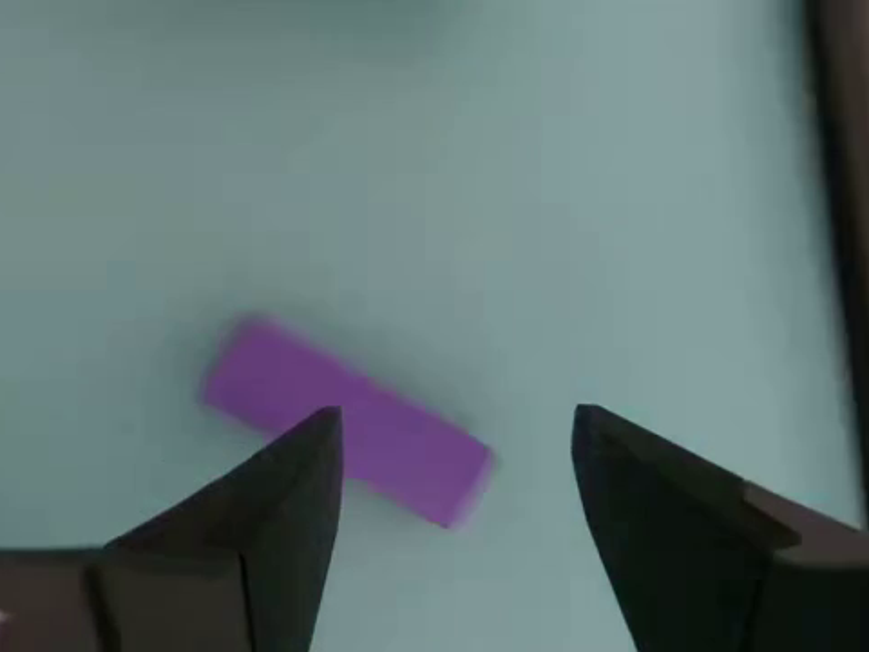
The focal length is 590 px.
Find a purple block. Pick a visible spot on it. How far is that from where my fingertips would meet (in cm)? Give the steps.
Where the fingertips would meet: pixel (456, 429), depth ≈ 10.9 cm
Purple block: pixel (277, 379), depth ≈ 14.5 cm
Ahead = object depth − fingertip depth = 14.5 − 10.9 = 3.6 cm
Right of the fingertips ≈ -4.1 cm
Down from the fingertips ≈ -0.6 cm
Total distance = √(ahead² + right² + down²) = √(3.6² + (-4.1)² + (-0.6)²) = 5.5 cm
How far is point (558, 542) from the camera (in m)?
0.177
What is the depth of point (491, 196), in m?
0.172
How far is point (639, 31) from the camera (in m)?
0.183
